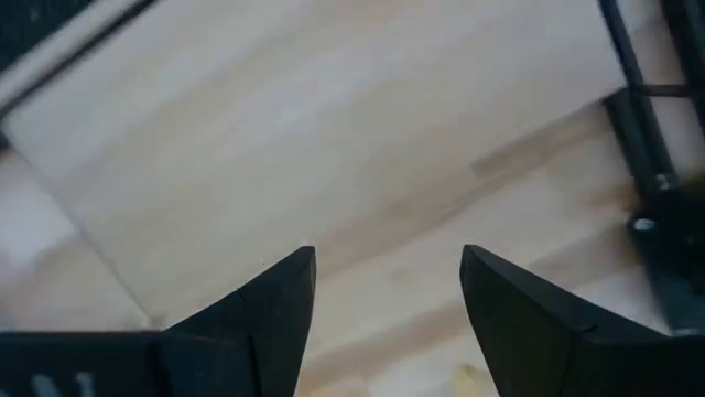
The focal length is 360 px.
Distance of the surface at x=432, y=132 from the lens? 24.1 cm.
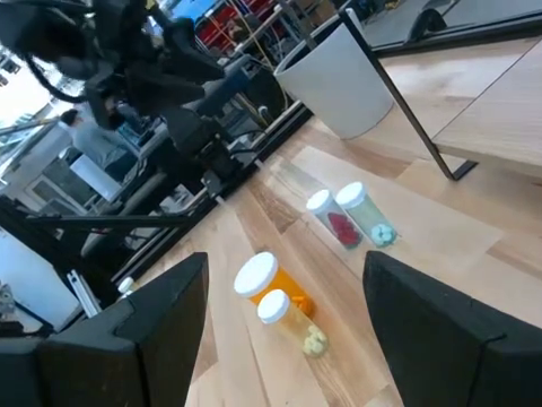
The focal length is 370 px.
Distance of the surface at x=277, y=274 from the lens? 31.4 cm.
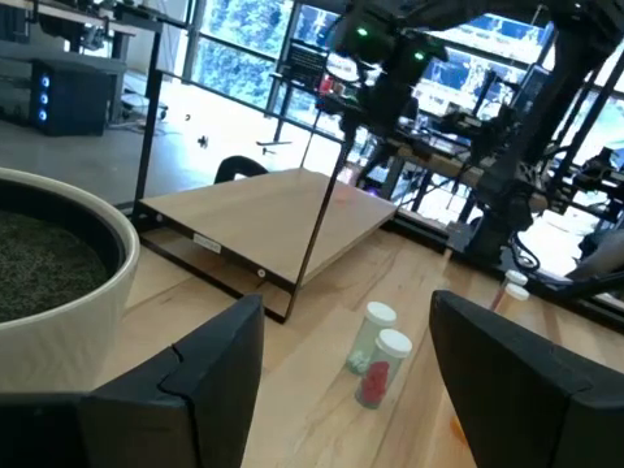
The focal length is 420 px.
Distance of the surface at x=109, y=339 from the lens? 16.5 cm.
